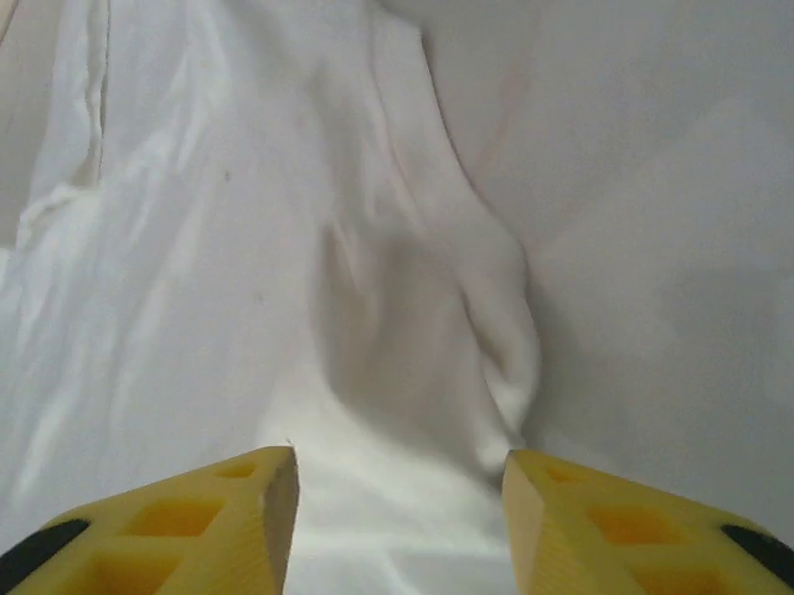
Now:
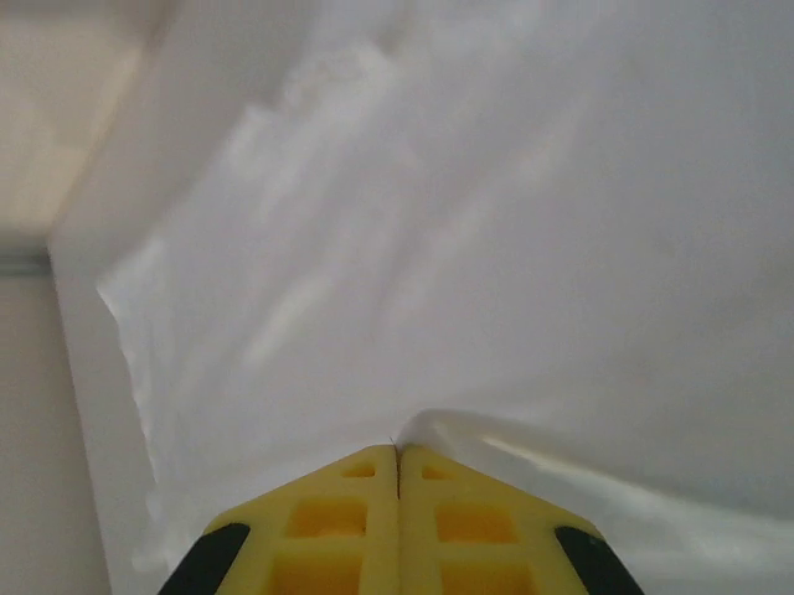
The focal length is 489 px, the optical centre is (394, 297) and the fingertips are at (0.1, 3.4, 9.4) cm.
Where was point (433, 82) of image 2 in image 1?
[120, 202]
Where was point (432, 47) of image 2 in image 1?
[116, 175]
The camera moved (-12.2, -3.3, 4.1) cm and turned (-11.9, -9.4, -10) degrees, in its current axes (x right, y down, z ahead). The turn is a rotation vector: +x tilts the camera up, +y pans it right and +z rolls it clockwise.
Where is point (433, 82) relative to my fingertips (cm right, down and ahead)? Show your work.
Match in image 1: (120, 202)
Lens distortion: small
With the camera's turn undone = (120, 202) rotated by (11.9, 9.4, 10) degrees = (231, 62)
Shift in x = 231 - 433 = -202 px
Pixels from centre = 231 - 394 = -163 px
Depth = (focal length * move right - pixels from centre * move ahead) / shift = (489 * (-12.2) - (-163) * 4.1) / (-202) = (-5965.8 - (-668.3)) / (-202) = -5297.5 / (-202) = 26.2 cm
Right of the camera = (x - centre x) * depth / focal length = (433 - 394) * 26.2 / 489 = 2.1 cm
Down from the camera = (y - centre y) * depth / focal length = (82 - 297) * 26.2 / 489 = -11.5 cm
From the fingertips = (right, down, depth) - fingertips = (2.1, -11.5, 26.2) - (0.1, 3.4, 9.4) = (2.0, -14.9, 16.8) cm
Between the fingers? no
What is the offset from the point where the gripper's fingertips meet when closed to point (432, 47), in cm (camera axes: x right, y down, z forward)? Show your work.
Match in image 1: (116, 175)
Lens distortion: small
With the camera's turn undone = (116, 175) rotated by (11.9, 9.4, 10) degrees = (229, 32)
Shift in x = 229 - 432 = -203 px
Pixels from centre = 229 - 394 = -165 px
Depth = (focal length * move right - pixels from centre * move ahead) / shift = (489 * (-12.2) - (-165) * 4.1) / (-203) = (-5965.8 - (-676.5)) / (-203) = -5289.3 / (-203) = 26.1 cm
Right of the camera ~ 2.0 cm
Down from the camera ~ -13.5 cm
From the fingertips = (right, down, depth) - fingertips = (2.0, -13.5, 26.1) - (0.1, 3.4, 9.4) = (1.9, -16.9, 16.7) cm
Between the fingers? no
